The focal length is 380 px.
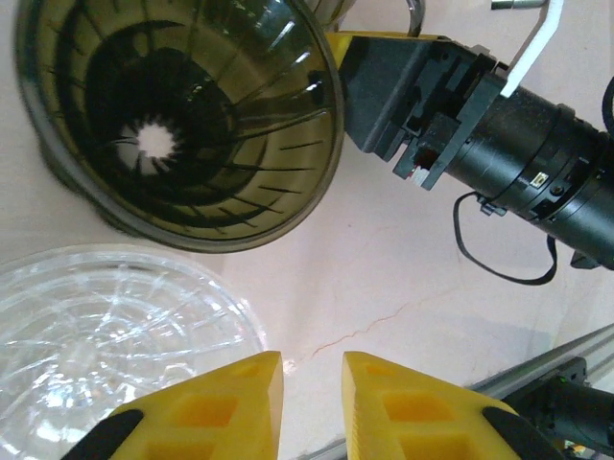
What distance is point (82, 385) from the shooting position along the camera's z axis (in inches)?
6.54

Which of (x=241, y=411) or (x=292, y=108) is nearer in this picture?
(x=241, y=411)

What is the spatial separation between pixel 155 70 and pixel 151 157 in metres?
0.041

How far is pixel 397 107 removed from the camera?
187 mm

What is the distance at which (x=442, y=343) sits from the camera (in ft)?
1.063

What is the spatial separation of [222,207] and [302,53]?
0.069 m

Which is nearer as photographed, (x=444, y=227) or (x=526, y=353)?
(x=444, y=227)

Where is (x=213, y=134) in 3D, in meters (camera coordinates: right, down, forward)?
(-0.045, -0.046, 0.182)

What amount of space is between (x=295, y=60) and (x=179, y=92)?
0.059m

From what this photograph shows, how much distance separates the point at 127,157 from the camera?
176 mm

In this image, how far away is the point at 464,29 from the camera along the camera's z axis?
355 millimetres

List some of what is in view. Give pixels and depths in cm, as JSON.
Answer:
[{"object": "small pale marking", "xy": [539, 179], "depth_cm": 18.2}]

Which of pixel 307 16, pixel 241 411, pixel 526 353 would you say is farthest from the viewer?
pixel 526 353

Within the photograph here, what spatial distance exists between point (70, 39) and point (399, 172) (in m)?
0.152

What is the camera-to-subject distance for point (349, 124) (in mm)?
197

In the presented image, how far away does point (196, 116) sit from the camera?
0.183 m

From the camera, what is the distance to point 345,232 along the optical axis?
26.1cm

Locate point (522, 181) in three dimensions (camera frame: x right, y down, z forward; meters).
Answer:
(0.106, -0.024, 0.185)
